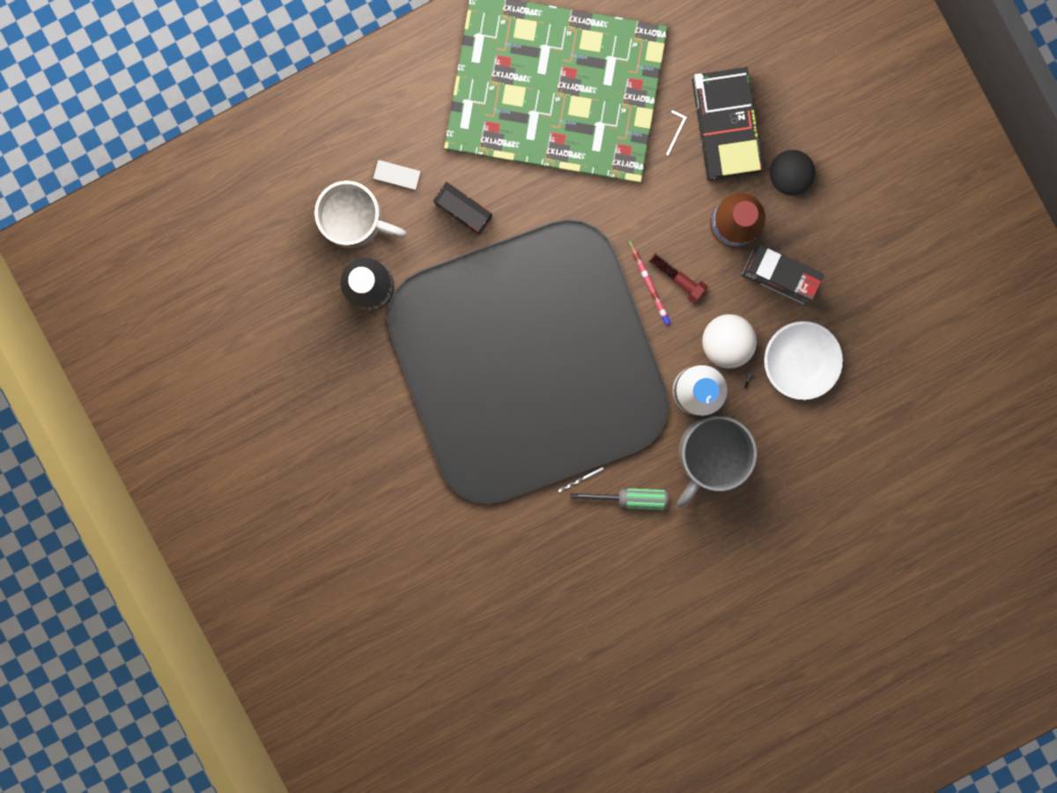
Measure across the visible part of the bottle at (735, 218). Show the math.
Actual span ≈ 5.8 cm
Edge pixels: (720, 203), (754, 237)
Span in the image = √((754 - 720)² + (237 - 203)²) = 48 px
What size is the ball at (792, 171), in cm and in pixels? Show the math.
Actual span ≈ 5.5 cm
Edge pixels: (792, 150), (792, 195)
Span in the image = 195 - 150 = 45 px
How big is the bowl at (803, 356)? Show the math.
Actual span ≈ 9.5 cm
Edge pixels: (803, 322), (803, 398)
Span in the image = 398 - 322 = 76 px
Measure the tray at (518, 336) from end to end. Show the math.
Actual span ≈ 30.5 cm
Edge pixels: (485, 246), (570, 475)
Span in the image = √((570 - 485)² + (475 - 246)²) = 244 px
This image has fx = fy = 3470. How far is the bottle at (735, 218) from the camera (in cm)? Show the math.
Distance = focal length · actual span / span in the image = 3470 · 5.8 / 48 = 419.3 cm
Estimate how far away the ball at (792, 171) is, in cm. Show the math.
Distance = focal length · actual span / span in the image = 3470 · 5.5 / 45 = 424.1 cm
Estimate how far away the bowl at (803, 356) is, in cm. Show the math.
Distance = focal length · actual span / span in the image = 3470 · 9.5 / 76 = 433.8 cm
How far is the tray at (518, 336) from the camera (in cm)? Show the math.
Distance = focal length · actual span / span in the image = 3470 · 30.5 / 244 = 433.8 cm
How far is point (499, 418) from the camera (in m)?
4.316
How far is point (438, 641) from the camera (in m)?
4.319
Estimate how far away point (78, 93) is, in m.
4.921
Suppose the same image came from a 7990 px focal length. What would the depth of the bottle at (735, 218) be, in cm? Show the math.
Distance = focal length · actual span / span in the image = 7990 · 5.8 / 48 = 965.5 cm
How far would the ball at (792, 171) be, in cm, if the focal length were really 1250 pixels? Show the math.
Distance = focal length · actual span / span in the image = 1250 · 5.5 / 45 = 152.8 cm
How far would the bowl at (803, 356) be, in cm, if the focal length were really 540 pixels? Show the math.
Distance = focal length · actual span / span in the image = 540 · 9.5 / 76 = 67.5 cm
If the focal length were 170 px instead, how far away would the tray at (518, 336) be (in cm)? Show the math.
Distance = focal length · actual span / span in the image = 170 · 30.5 / 244 = 21.2 cm
